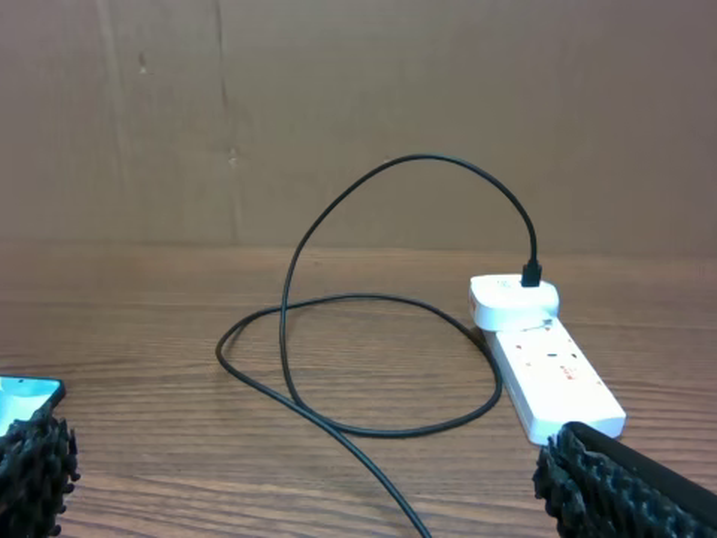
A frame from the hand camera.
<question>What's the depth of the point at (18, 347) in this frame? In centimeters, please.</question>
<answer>42.4 cm.</answer>
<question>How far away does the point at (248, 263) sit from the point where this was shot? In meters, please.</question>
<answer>0.586 m.</answer>
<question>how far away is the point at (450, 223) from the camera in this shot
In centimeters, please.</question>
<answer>61.7 cm.</answer>
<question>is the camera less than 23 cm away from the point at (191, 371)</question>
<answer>Nope.</answer>
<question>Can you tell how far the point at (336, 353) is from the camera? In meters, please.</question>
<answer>0.426 m.</answer>
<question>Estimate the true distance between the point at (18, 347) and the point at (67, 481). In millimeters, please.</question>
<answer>425 mm.</answer>
